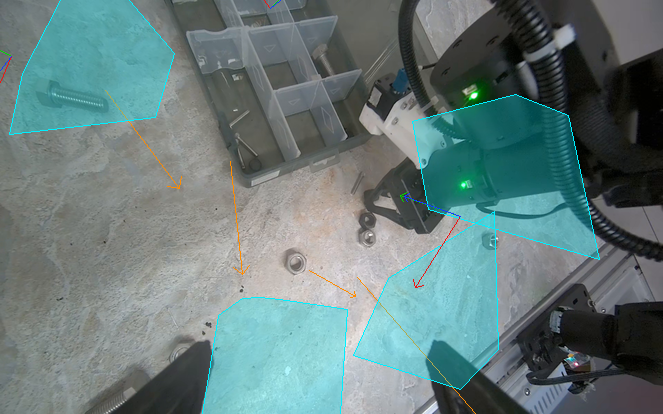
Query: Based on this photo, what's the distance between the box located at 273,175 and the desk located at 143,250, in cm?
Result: 15.2 cm
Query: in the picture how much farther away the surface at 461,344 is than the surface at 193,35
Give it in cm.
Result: 10.5 cm
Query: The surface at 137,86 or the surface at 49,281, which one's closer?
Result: The surface at 49,281
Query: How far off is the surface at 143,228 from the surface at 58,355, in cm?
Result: 12.1 cm
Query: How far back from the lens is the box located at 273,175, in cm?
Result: 27.4 cm
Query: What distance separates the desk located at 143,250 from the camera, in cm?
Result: 24.0 cm
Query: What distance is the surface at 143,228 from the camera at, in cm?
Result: 24.3 cm
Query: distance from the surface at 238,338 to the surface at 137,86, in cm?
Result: 28.7 cm
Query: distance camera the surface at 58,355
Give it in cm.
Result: 20.7 cm
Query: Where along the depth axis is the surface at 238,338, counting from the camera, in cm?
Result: 25.5 cm
